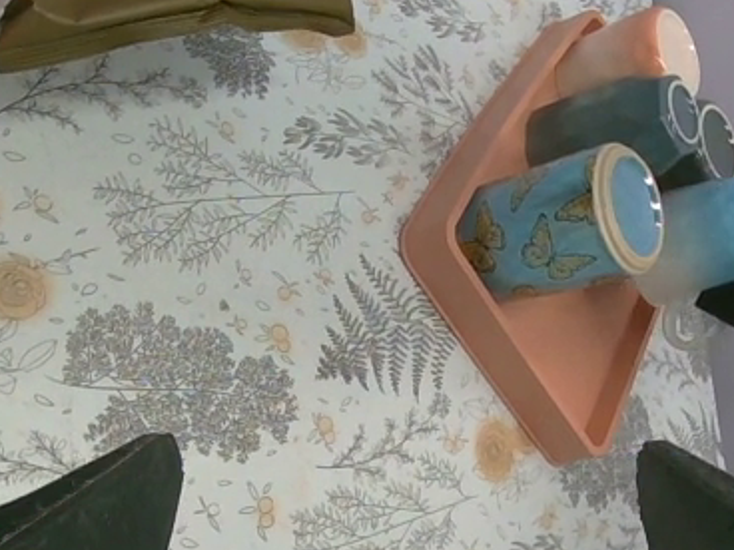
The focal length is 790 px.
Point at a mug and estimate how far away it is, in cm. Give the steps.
Pixel: (573, 224)
Opposite edges: (469, 262), (657, 195)
Apparent size = sqrt((657 - 469)**2 + (262 - 195)**2) = 200 px
Physical size ~ 12.7 cm
Distance from the camera = focal length * physical size / apparent size = 790 * 12.7 / 200 = 50.2 cm
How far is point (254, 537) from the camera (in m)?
0.41
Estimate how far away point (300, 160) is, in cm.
47.1
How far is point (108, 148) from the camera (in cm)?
38.6
